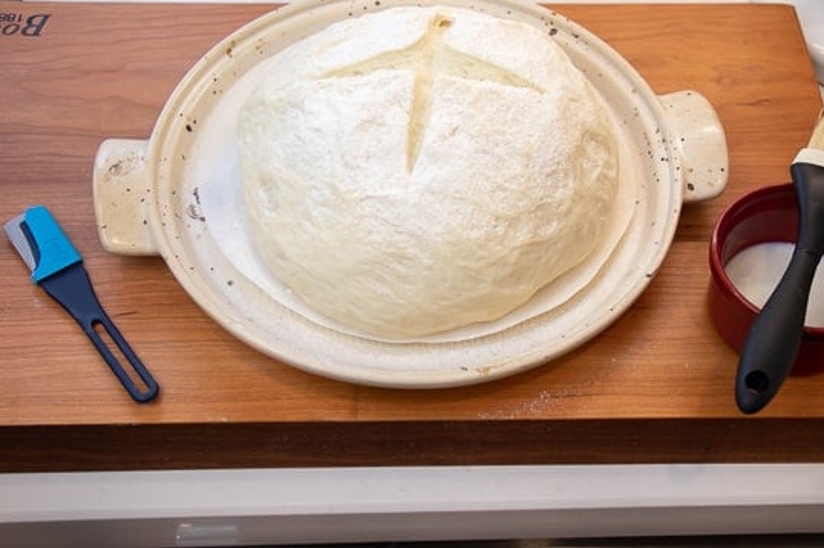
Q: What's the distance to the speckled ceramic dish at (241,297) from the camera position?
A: Approximately 31.7 in.
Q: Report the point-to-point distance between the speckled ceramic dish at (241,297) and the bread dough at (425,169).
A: Approximately 5.1 in.
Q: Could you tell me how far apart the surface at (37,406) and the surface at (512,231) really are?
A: Approximately 10.7 in.
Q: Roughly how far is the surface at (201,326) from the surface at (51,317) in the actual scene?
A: Approximately 3.3 in.
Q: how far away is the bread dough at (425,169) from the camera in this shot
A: Approximately 30.2 in.
